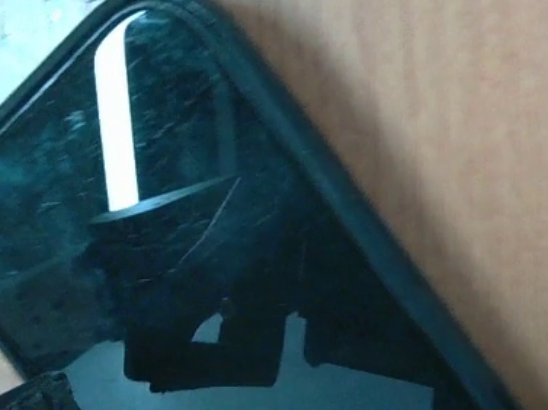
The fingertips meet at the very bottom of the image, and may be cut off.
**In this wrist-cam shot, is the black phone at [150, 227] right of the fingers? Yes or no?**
no

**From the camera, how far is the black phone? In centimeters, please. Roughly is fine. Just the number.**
10

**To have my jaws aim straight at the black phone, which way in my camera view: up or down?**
up

